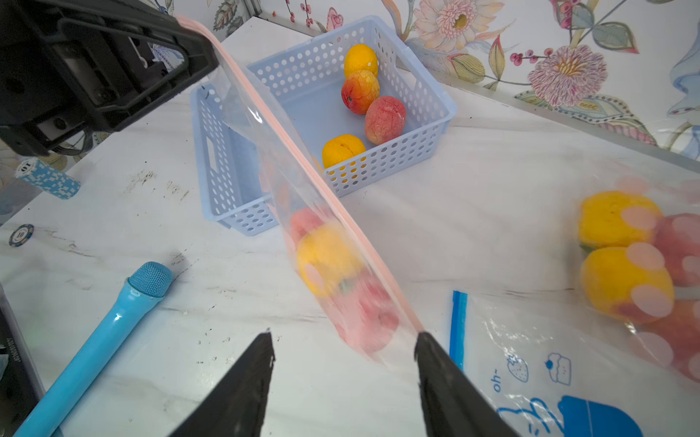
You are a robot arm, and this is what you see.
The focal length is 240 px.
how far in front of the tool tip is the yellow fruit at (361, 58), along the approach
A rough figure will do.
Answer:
around 16in
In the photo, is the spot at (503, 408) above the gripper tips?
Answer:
no
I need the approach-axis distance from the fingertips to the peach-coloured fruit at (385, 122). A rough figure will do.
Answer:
around 12in
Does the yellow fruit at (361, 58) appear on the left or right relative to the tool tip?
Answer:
right
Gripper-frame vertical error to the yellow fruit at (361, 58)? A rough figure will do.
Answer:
5in up
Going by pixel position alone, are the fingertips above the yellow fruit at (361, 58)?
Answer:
no
